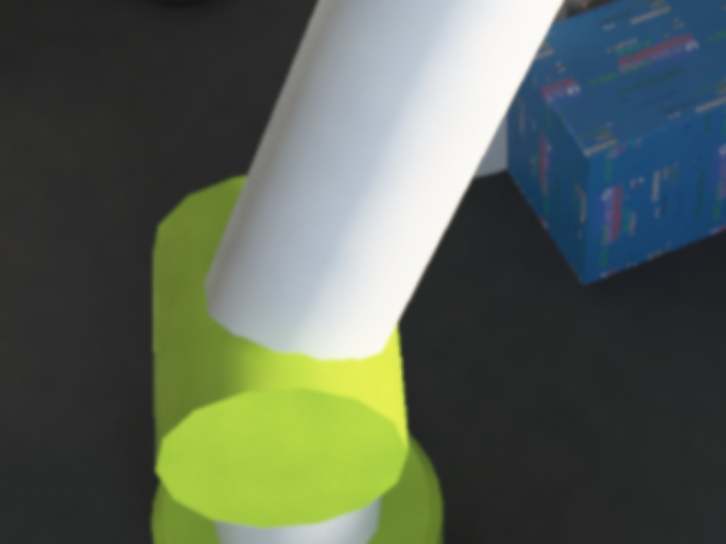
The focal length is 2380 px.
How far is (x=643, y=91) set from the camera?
2.969 feet

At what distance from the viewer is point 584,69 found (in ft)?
2.996

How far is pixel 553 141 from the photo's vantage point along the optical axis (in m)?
0.917

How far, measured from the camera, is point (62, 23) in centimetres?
104.9

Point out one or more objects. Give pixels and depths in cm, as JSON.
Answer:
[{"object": "box", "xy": [665, 112], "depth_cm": 89.8}]

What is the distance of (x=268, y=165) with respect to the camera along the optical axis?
693 mm
